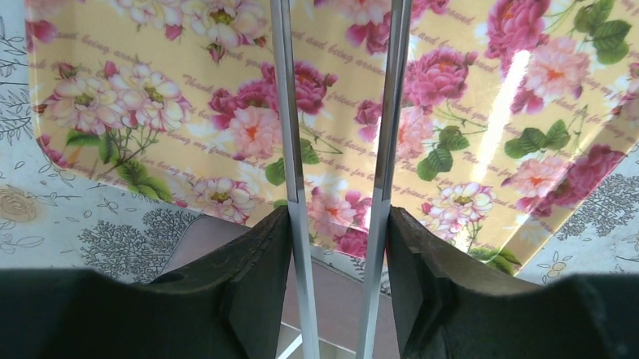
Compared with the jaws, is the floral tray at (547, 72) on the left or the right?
right
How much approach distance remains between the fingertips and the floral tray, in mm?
71
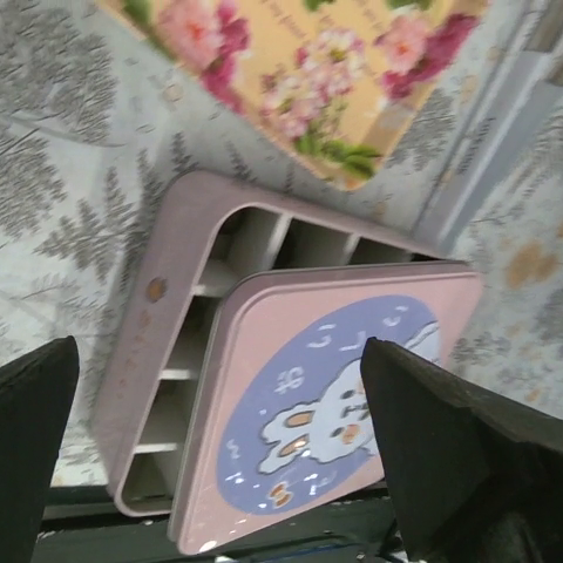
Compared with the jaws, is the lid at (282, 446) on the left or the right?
right
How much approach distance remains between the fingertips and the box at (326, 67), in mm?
177
